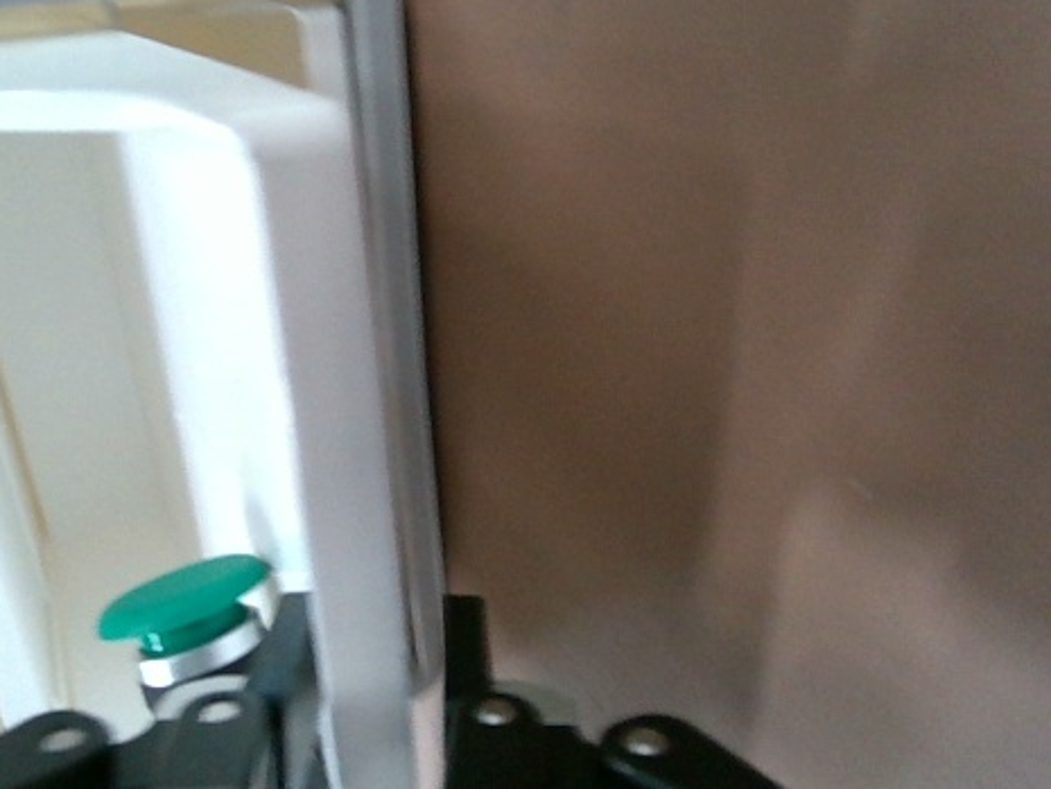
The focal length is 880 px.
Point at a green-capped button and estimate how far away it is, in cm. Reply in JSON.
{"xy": [181, 609], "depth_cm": 19.2}
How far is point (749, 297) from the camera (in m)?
0.16
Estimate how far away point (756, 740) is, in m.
0.18
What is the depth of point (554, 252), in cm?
21.7
